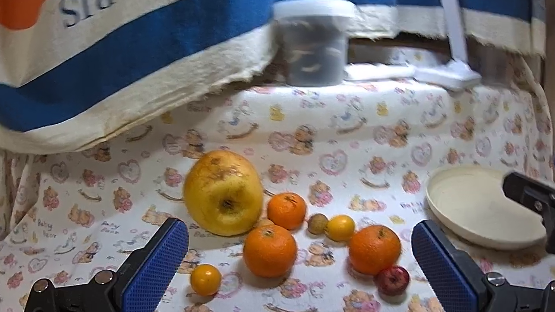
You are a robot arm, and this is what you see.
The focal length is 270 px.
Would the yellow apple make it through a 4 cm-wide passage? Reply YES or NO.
NO
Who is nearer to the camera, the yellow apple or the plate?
yellow apple
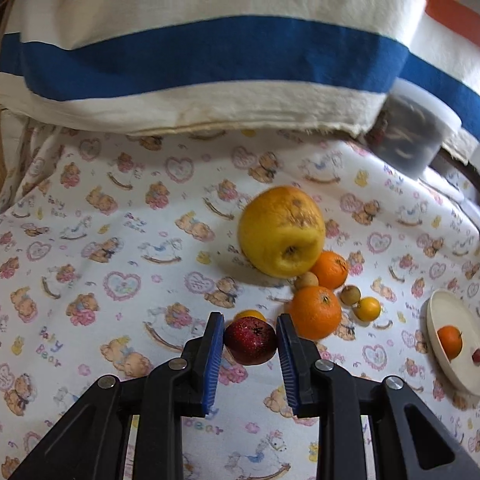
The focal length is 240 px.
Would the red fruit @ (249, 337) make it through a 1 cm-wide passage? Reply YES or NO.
NO
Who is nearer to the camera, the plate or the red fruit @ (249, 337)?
red fruit
